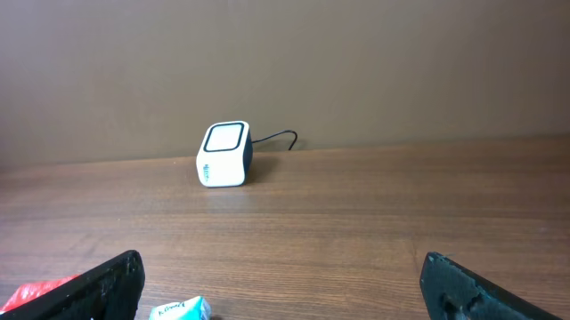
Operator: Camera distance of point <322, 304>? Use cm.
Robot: 28.6 cm
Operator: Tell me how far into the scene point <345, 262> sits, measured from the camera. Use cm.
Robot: 33.1 cm
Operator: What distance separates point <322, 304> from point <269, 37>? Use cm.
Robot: 47.8 cm
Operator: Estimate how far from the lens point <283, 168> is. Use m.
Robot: 0.566 m
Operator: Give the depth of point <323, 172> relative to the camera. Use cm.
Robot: 52.9 cm
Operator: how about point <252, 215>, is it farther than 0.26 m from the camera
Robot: yes
